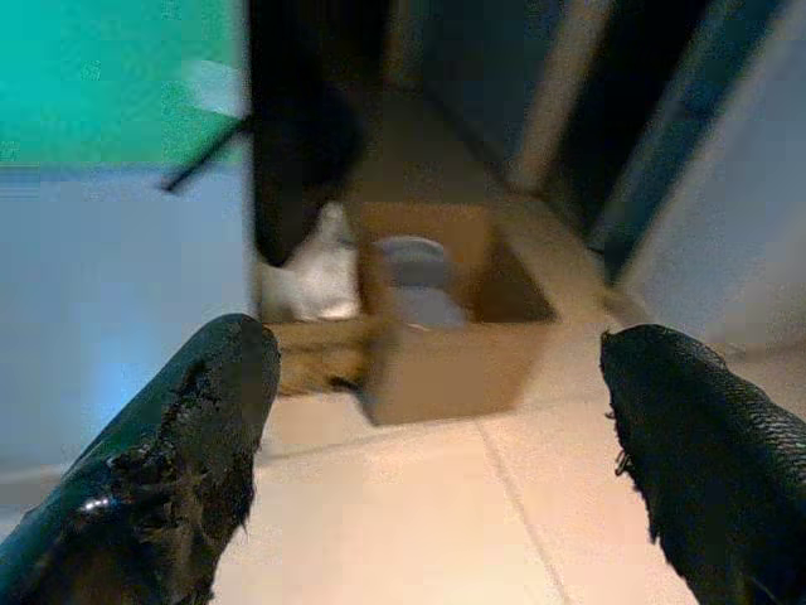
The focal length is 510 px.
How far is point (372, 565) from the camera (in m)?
0.824
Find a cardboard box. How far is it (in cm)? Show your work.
Pixel: (426, 374)
Edges: (369, 313), (550, 308)
Size in pixels = sqrt((550 - 369)**2 + (313 - 308)**2) = 181 px
True size ~ 32.6 cm
Depth = focal length * true size / size in pixels = 510 * 32.6 / 181 = 91.9 cm
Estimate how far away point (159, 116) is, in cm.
50.5
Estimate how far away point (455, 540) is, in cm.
86.4
